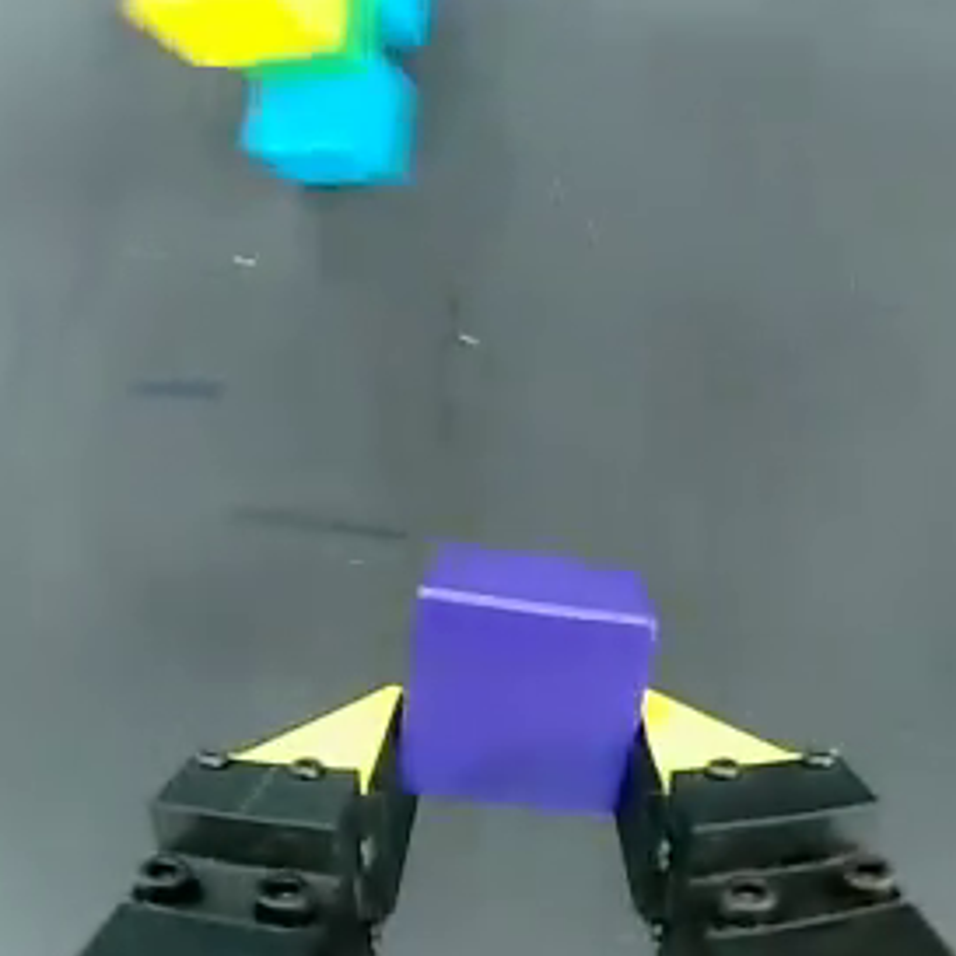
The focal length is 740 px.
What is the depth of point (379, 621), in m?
0.203
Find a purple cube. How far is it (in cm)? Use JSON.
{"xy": [530, 646], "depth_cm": 8.8}
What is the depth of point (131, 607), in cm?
21.8
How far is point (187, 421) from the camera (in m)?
0.213
